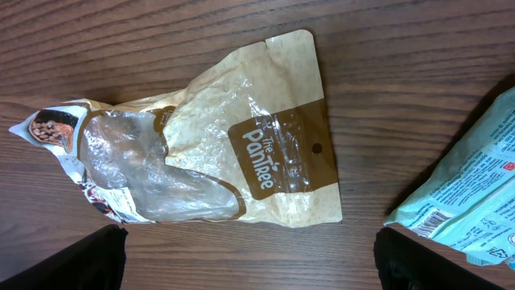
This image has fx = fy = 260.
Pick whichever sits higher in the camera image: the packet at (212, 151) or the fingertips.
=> The packet at (212, 151).
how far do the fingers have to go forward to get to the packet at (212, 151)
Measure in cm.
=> Approximately 8 centimetres.
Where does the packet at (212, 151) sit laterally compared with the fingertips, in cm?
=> Left by 3 centimetres.
